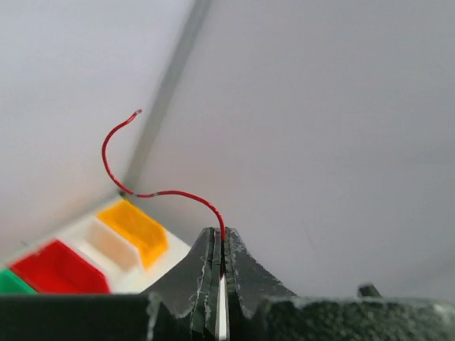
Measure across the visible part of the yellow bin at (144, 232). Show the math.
Physical size ≈ 18.1 cm
Opposite edges: (114, 205), (161, 254)
Size in the image = √((161 − 114)² + (254 − 205)²) = 68 px
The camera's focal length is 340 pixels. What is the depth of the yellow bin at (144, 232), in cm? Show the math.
Distance from the camera = focal length × physical size / size in the image = 340 × 18.1 / 68 = 90.5 cm
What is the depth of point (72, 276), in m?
0.741
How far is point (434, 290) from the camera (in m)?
0.848
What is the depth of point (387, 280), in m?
0.876
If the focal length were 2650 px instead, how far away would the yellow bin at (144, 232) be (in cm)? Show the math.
Distance from the camera = focal length × physical size / size in the image = 2650 × 18.1 / 68 = 705.4 cm
